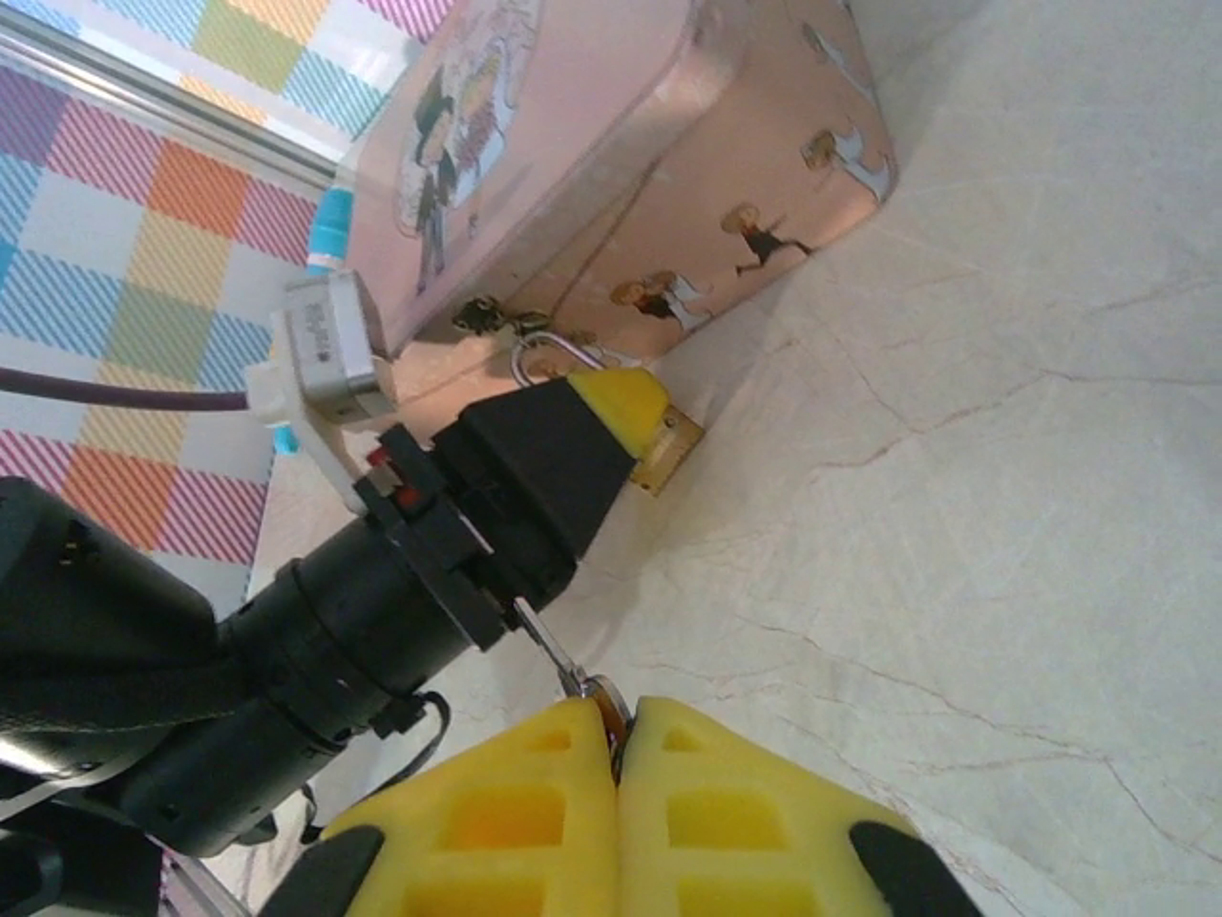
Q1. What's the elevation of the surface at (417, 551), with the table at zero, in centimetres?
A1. 9.8 centimeters

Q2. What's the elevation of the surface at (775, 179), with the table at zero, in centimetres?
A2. 3.8 centimeters

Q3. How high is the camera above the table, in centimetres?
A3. 18.3 centimeters

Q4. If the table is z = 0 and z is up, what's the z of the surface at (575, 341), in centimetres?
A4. 3.6 centimeters

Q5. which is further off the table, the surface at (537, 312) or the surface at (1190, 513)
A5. the surface at (537, 312)

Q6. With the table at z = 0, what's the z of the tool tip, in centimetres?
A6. 11.9 centimeters

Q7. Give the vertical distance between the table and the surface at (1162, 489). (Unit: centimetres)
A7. 0.0 centimeters

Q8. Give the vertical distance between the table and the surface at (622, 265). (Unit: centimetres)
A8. 4.9 centimeters

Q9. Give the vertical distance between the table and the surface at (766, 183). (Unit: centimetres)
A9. 3.9 centimeters

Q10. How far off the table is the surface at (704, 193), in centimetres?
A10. 5.1 centimeters

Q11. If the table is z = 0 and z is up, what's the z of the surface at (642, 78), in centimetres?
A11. 8.6 centimeters

